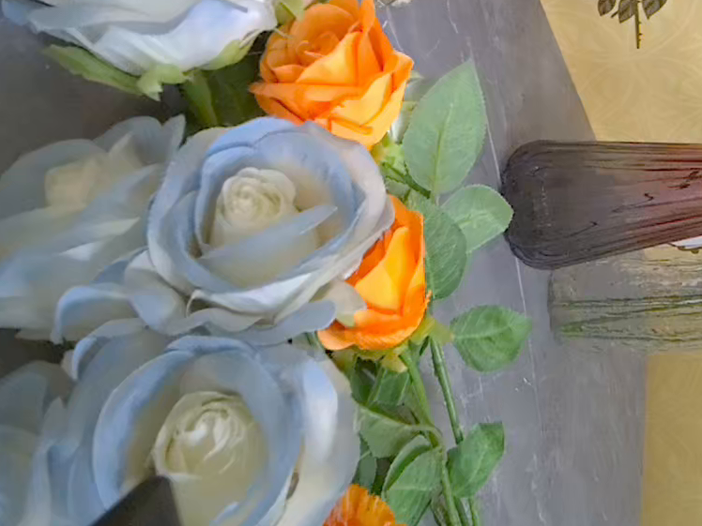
1. Does the surface at (x=559, y=351) lie farther from the camera than the blue-white roses @ (x=245, y=226)?
Yep.
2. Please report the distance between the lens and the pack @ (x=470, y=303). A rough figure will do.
I can't spot any pack.
3. How distant is the surface at (x=337, y=425) from the surface at (x=428, y=253)? A rough figure will do.
12 cm.
